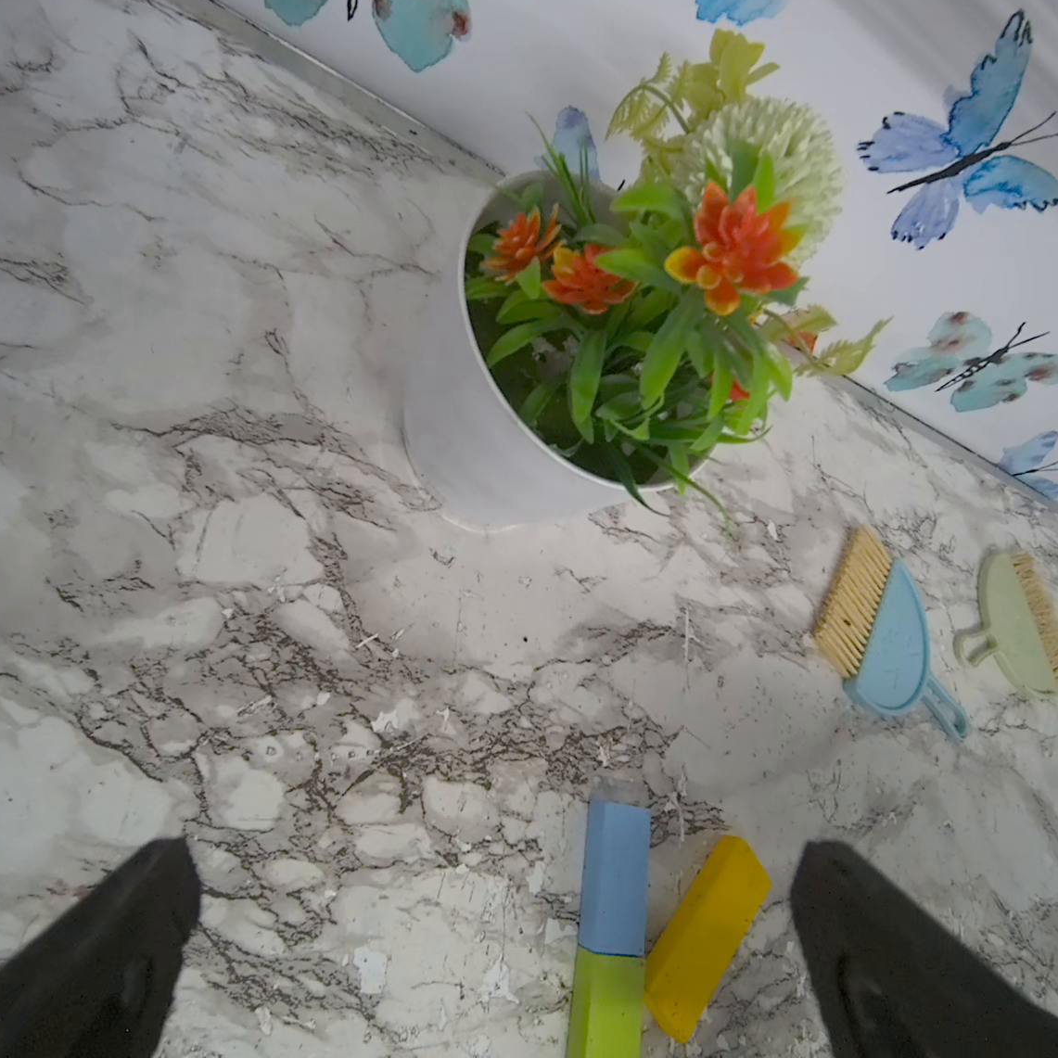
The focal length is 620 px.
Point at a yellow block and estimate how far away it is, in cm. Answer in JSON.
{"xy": [706, 932], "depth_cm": 31.4}
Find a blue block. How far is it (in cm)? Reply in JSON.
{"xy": [619, 828], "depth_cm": 30.8}
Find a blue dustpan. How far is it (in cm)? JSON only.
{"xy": [891, 684], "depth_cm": 44.5}
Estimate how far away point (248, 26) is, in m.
0.35
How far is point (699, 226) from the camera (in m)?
0.16
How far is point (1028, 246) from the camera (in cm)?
42.6
